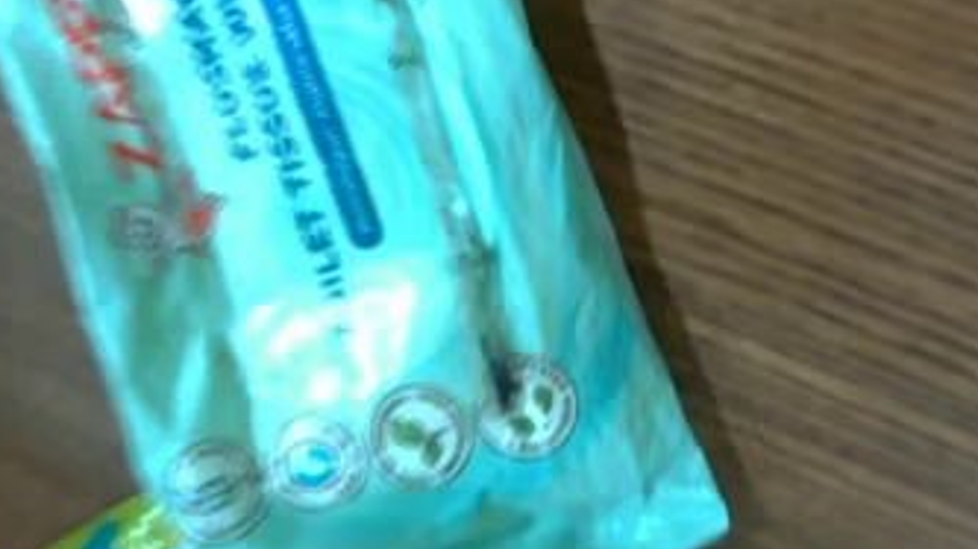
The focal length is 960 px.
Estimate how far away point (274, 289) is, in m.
0.136
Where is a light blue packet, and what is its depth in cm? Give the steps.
Pixel: (412, 447)
Endpoints: (74, 287), (561, 116)
Size in pixels = sqrt((561 - 74)^2 + (287 - 116)^2) = 516 px
Real size ≈ 7.2 cm
Depth = focal length * real size / size in pixels = 960 * 7.2 / 516 = 13.4 cm
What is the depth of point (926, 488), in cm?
14.1
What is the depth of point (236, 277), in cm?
13.7
